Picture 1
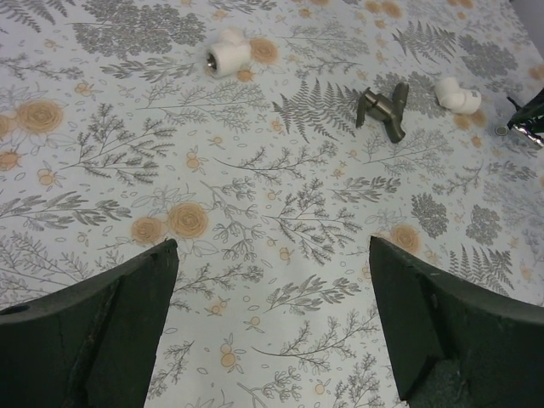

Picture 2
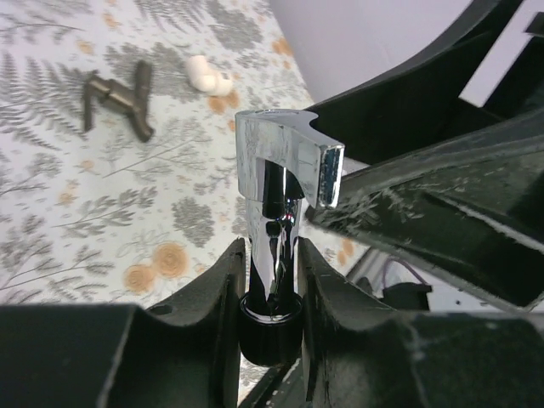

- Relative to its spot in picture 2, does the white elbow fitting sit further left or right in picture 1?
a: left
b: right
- b
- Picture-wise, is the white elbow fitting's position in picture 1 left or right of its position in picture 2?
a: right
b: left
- a
